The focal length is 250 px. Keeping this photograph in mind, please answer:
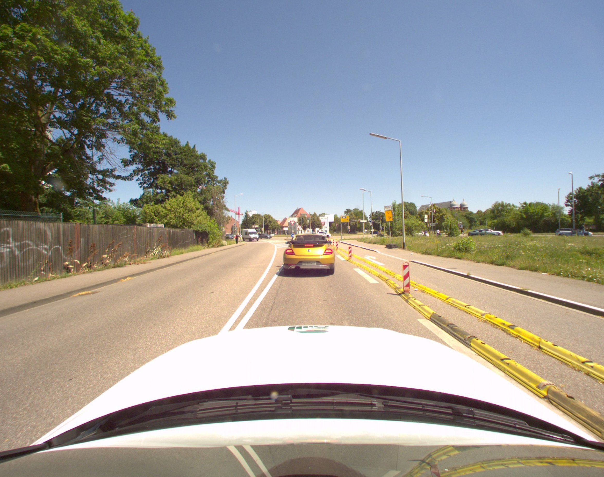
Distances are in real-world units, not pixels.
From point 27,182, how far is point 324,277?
1957 centimetres

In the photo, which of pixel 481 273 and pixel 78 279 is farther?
pixel 78 279

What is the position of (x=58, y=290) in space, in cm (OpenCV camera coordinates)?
(-694, 146, 728)

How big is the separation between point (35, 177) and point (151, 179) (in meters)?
16.1

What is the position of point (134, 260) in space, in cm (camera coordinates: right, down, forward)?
(-935, 120, 1413)

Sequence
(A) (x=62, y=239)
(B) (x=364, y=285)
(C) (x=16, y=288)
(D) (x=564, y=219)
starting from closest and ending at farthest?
1. (B) (x=364, y=285)
2. (C) (x=16, y=288)
3. (A) (x=62, y=239)
4. (D) (x=564, y=219)

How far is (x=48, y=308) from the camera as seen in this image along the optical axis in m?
6.05

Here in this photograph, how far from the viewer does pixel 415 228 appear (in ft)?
135

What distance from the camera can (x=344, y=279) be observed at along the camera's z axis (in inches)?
309

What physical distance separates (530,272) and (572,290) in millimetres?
2525

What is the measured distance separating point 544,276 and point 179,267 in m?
14.3

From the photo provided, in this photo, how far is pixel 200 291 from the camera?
269 inches

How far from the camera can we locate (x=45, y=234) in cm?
913

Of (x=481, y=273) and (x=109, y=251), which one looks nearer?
(x=481, y=273)

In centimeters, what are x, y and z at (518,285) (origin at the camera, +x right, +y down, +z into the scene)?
(554, 117, 641)

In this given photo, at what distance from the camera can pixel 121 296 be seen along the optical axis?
6777 mm

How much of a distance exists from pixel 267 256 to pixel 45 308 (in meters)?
10.9

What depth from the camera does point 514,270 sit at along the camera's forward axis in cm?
848

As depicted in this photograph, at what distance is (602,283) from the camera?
6255 millimetres

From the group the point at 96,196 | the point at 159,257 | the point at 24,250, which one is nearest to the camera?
the point at 24,250

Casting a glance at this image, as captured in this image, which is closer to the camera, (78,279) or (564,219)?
(78,279)

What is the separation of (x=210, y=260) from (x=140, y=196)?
22.3 metres

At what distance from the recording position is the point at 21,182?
15768mm
